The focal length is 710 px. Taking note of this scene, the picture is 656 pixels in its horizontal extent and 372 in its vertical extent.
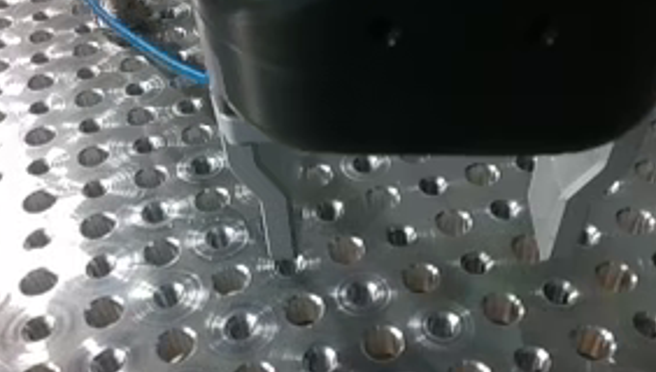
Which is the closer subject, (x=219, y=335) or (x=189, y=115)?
(x=219, y=335)

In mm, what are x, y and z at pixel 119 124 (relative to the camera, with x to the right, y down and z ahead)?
(-62, -18, 215)

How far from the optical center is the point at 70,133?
0.701 feet

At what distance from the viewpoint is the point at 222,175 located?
196mm

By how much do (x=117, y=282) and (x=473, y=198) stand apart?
91mm

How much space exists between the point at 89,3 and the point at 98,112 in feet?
0.21

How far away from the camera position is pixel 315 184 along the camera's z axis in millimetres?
191

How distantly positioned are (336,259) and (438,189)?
36 millimetres

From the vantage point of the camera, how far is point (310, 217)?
0.597 feet

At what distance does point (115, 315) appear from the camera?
164 millimetres

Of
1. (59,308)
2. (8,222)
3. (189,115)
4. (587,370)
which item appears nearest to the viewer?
(587,370)

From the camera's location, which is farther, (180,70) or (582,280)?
(180,70)

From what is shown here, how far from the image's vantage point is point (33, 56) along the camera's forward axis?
244 mm

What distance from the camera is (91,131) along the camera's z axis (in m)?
0.21

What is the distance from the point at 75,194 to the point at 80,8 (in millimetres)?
102

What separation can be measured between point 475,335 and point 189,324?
2.52 inches

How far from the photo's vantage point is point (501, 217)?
0.18 metres

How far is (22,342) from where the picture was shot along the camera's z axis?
161 mm

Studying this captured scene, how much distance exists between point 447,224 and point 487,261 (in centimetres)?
1.6

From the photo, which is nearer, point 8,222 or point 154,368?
point 154,368

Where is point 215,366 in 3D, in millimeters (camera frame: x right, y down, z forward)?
(-24, 39, 152)

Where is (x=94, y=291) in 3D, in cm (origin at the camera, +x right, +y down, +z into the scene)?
(-5.5, 2.5, 17.0)

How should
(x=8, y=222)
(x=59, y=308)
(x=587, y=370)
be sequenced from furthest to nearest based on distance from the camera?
(x=8, y=222)
(x=59, y=308)
(x=587, y=370)
